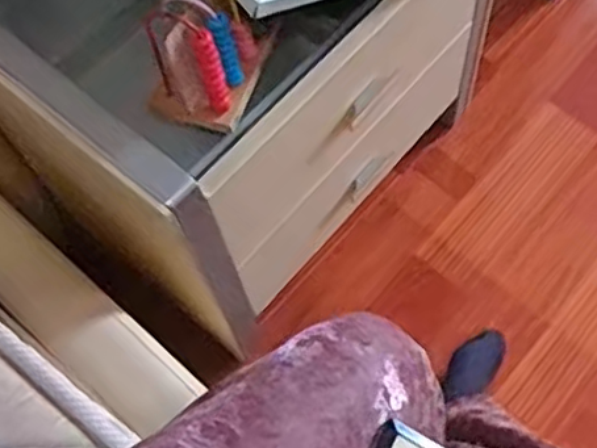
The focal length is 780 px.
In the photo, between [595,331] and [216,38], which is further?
[595,331]

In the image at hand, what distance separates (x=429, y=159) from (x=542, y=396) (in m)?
0.38

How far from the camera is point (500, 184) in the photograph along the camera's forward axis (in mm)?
1161

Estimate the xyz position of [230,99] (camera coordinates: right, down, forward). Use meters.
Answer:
(-0.057, -0.109, 0.682)

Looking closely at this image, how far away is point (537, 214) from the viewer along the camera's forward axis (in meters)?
1.14

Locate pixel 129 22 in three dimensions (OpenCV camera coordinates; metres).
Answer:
(-0.166, -0.200, 0.787)

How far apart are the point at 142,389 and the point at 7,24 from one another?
0.47m

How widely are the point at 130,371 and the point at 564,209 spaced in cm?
69.1

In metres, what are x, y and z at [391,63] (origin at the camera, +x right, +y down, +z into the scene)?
(0.096, -0.166, 0.795)

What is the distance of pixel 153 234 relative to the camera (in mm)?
837

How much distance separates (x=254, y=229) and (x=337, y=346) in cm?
28.6

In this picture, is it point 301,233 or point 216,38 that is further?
point 301,233

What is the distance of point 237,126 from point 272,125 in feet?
0.11

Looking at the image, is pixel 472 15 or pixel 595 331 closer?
pixel 472 15

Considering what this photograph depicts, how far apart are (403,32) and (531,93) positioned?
52.0cm

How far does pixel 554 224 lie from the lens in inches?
44.61

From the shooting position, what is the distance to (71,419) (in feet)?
2.00

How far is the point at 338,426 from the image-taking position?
52.6 cm

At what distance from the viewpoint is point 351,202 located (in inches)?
38.76

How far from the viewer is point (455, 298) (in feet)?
3.60

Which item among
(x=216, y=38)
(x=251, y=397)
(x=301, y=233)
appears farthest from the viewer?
(x=301, y=233)

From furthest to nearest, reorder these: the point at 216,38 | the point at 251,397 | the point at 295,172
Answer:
the point at 295,172 → the point at 216,38 → the point at 251,397

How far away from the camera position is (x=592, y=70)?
4.066 ft
